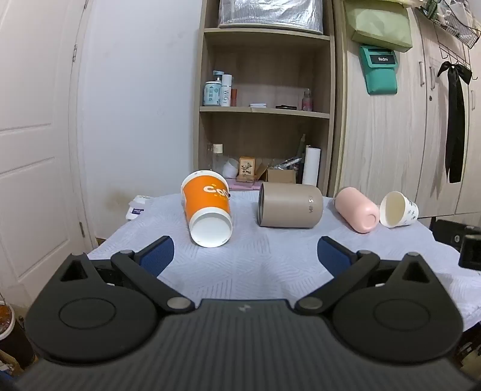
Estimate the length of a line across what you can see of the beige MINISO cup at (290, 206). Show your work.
Physical size ≈ 7.4 cm
Edges: (289, 227), (292, 183)
Size in the image = sqrt((292 - 289)^2 + (227 - 183)^2) = 44 px
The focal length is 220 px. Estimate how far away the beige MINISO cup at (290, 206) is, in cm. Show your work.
Distance from the camera = focal length * physical size / size in the image = 220 * 7.4 / 44 = 37.0 cm
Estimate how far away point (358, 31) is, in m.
0.51
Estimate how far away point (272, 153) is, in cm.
105.2
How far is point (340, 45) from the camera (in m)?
0.62
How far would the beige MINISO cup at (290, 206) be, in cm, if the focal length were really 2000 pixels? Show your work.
Distance from the camera = focal length * physical size / size in the image = 2000 * 7.4 / 44 = 336.4 cm
